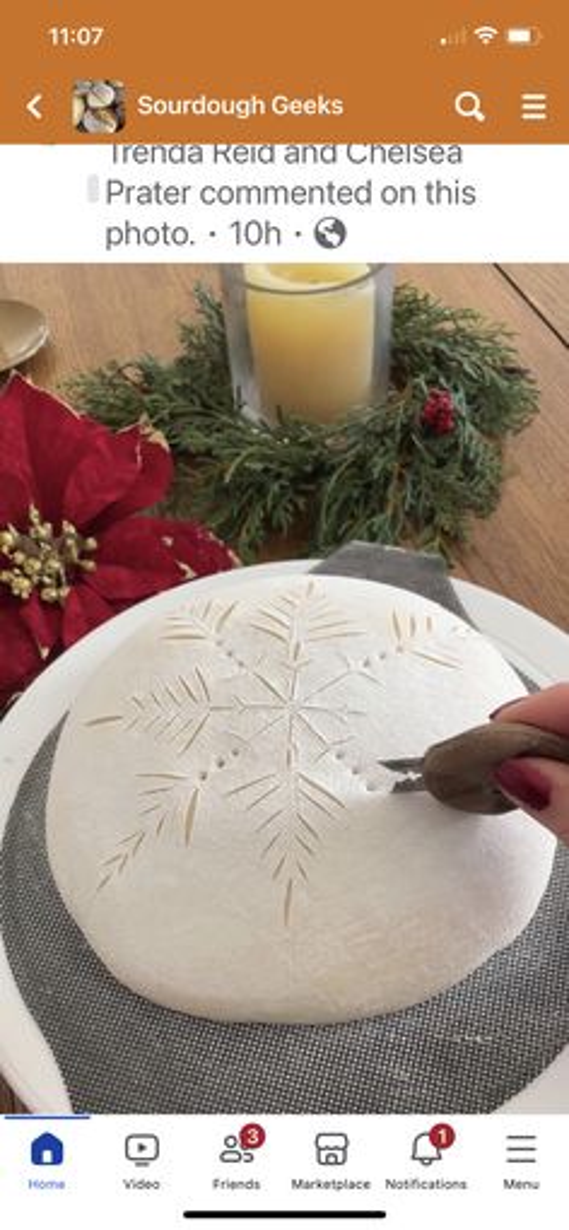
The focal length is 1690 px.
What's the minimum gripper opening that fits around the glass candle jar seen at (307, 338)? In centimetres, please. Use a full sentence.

The width across the glass candle jar seen at (307, 338) works out to 9.4 centimetres.

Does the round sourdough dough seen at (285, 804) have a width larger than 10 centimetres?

yep

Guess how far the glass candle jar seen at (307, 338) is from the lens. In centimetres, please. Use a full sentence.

The glass candle jar seen at (307, 338) appears at a camera distance of 97.9 centimetres.

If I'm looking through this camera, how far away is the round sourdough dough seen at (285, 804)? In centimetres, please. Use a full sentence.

The z-distance from the camera to the round sourdough dough seen at (285, 804) is 70.9 centimetres.

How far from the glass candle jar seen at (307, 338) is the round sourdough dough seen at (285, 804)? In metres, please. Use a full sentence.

The estimated distance from the glass candle jar seen at (307, 338) to the round sourdough dough seen at (285, 804) is 0.361 metres.

